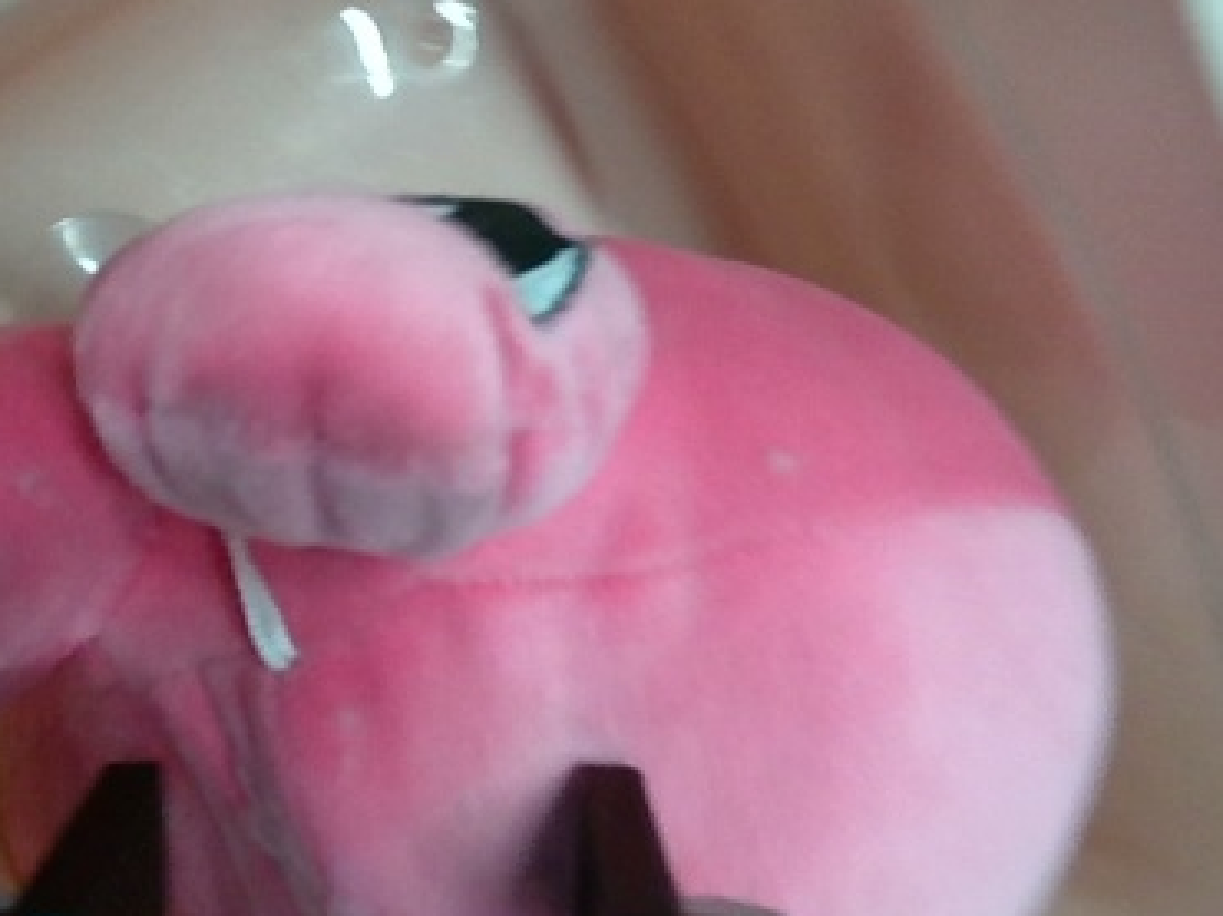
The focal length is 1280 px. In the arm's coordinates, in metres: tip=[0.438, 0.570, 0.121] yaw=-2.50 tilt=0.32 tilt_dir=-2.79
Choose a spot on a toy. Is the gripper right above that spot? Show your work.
Toy: pixel (381, 514)
Where the gripper would land: (383, 837)
Gap right in the picture ~ -0.003 m
Gap up in the picture ~ 0.048 m
Picture right, in the arm's axes = (cos(yaw), sin(yaw)) = (cos(-2.50), sin(-2.50)) = (-0.801, -0.598)
Picture up, in the arm's axes = (-sin(yaw), cos(yaw)) = (0.598, -0.801)
Move = gap right * picture right + gap up * picture up = -0.003 * (-0.801, -0.598) + 0.048 * (0.598, -0.801) = (0.031, -0.037) m
New position = tip + move = (0.438, 0.570) + (0.031, -0.037) = (0.469, 0.533) m
Length of the move = sqrt(0.031**2 + (-0.037)**2) = 0.048 m
Lined up (within 0.02 m)? 0.048 >= 0.02, so no
